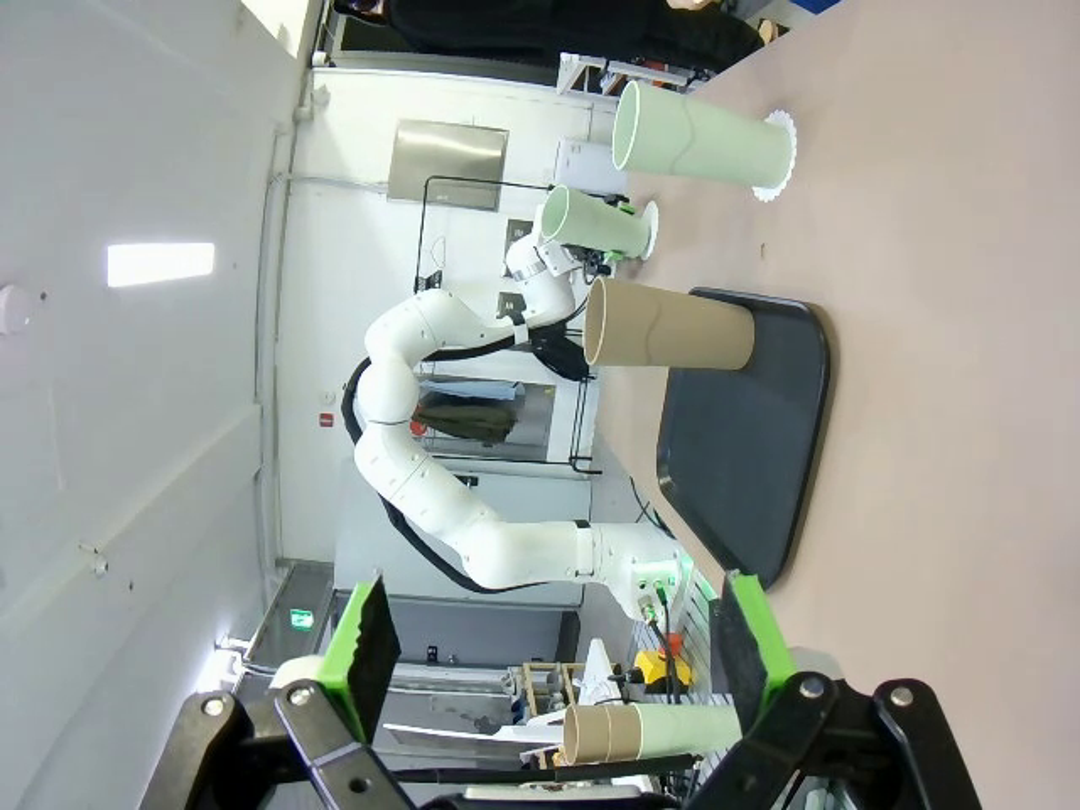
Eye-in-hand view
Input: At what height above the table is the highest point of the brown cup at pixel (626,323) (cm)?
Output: About 15.9 cm
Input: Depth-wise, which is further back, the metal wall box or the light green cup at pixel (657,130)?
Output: The metal wall box
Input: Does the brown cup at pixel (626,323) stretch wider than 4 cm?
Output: Yes
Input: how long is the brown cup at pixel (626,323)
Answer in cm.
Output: About 16.8 cm
